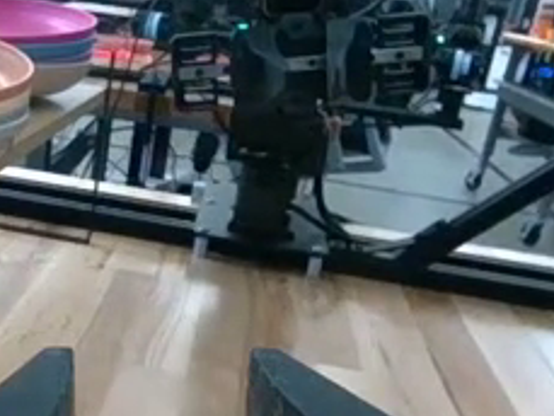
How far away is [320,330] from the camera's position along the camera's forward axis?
632 millimetres

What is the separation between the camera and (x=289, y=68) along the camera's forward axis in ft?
1.927

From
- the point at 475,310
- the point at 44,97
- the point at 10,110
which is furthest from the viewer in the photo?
the point at 475,310

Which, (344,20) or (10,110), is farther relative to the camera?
(344,20)

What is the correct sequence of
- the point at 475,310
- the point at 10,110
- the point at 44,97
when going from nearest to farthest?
the point at 10,110
the point at 44,97
the point at 475,310

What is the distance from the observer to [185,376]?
20.22 inches

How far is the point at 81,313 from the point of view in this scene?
1.890 feet

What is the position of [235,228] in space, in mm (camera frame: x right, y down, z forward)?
(-42, 20, 769)

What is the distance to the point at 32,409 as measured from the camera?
3.08 inches

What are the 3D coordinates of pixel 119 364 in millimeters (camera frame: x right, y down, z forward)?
(-104, 104, 509)

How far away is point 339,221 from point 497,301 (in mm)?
169

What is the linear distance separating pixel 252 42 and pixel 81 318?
0.782ft

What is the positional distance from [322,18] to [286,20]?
2.6 centimetres

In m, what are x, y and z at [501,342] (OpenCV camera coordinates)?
(0.177, 0.110, 0.685)

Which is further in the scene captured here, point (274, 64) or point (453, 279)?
point (453, 279)

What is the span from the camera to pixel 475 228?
2.537ft

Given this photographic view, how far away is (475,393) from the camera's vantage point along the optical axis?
0.582 m

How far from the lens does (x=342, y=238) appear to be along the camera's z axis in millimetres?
792

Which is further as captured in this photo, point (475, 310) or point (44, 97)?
point (475, 310)

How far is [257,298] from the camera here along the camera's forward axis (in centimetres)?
67.5

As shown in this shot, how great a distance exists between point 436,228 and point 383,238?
0.257ft

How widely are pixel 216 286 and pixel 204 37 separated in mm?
214

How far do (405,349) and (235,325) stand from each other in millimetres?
130
